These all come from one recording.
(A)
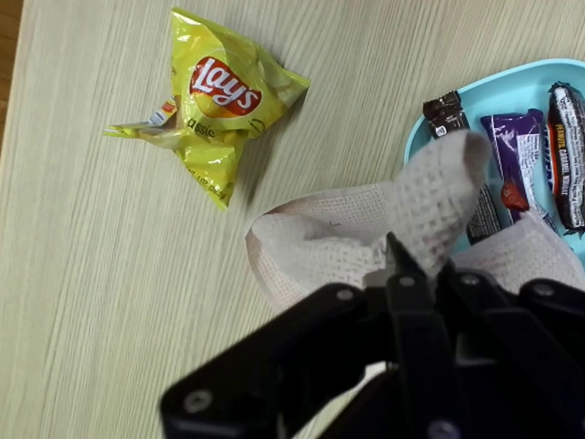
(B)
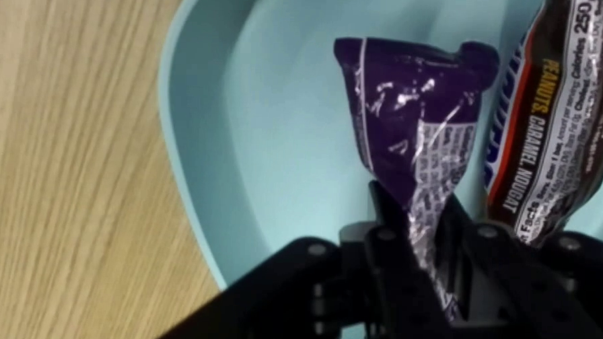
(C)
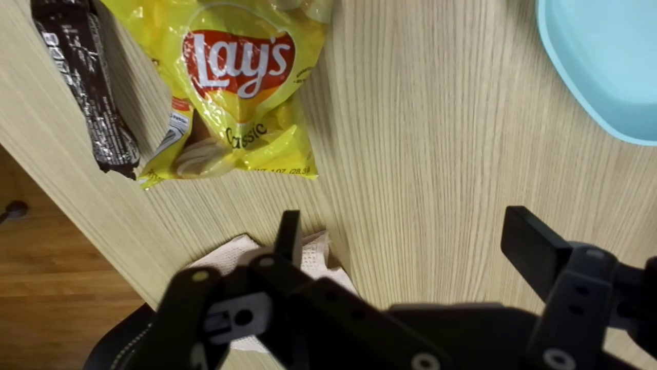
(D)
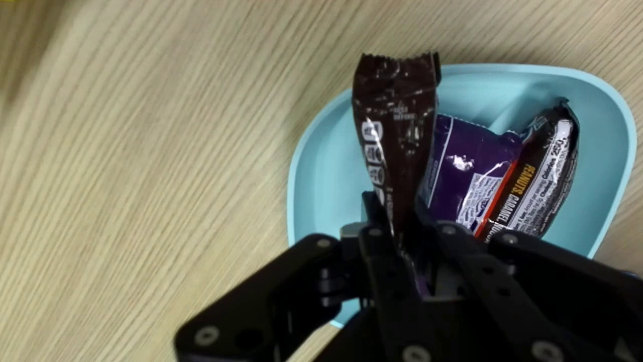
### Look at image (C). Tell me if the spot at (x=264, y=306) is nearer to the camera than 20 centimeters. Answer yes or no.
Yes

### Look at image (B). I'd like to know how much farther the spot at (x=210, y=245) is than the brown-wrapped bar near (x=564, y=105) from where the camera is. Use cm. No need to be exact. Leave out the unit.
4

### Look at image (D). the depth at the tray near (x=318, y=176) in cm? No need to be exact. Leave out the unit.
23

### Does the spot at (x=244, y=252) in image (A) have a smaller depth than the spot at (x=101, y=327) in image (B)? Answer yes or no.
No

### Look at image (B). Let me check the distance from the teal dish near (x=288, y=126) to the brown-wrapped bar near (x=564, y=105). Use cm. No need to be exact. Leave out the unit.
10

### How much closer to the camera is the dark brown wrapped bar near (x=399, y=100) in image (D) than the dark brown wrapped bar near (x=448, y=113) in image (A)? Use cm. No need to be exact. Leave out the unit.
23

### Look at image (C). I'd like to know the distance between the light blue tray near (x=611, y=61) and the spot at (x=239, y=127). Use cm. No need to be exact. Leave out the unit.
24

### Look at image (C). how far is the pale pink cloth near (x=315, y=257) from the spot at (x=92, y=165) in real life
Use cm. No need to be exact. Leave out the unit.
22

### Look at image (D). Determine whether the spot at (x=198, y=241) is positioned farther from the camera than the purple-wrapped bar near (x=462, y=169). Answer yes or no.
Yes

